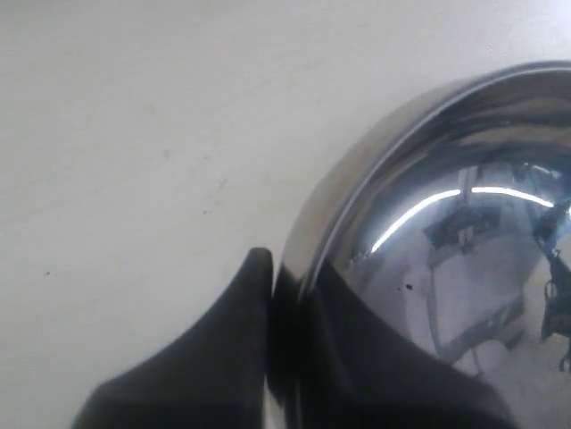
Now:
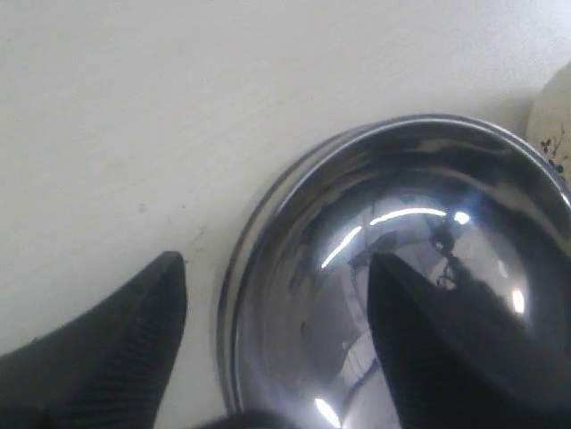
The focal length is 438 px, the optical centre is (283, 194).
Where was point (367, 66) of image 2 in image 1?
[391, 42]
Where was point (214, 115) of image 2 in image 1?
[243, 72]
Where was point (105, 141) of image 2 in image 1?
[135, 84]
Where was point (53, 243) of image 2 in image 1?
[76, 179]
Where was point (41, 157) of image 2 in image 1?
[70, 92]
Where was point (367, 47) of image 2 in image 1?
[393, 24]
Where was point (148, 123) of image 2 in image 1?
[179, 71]
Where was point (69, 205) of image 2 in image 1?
[95, 143]
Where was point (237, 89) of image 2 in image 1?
[268, 49]
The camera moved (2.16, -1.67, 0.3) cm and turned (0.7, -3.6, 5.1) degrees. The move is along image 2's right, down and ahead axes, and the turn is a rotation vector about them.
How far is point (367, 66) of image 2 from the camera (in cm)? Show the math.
In image 1: (391, 42)
Lens distortion: small
Without the rotation = (391, 42) rotated by (-0.7, 3.6, -5.1) degrees = (406, 35)
Shift in x = 406 - 367 = 39 px
Pixels from centre = 406 - 283 = 123 px
Depth = (focal length * move right - pixels from centre * move ahead) / shift = (438 * 2.16 - 123 * 0.3) / 39 = (946.08 - 36.9) / 39 = 909.18 / 39 = 23.3 cm
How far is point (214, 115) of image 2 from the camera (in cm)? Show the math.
In image 1: (243, 72)
Lens distortion: small
Without the rotation = (243, 72) rotated by (-0.7, 3.6, -5.1) degrees = (260, 81)
Shift in x = 260 - 214 = 46 px
Pixels from centre = 260 - 283 = -23 px
Depth = (focal length * move right - pixels from centre * move ahead) / shift = (438 * 2.16 - (-23) * 0.3) / 46 = (946.08 - (-6.9)) / 46 = 952.98 / 46 = 20.7 cm
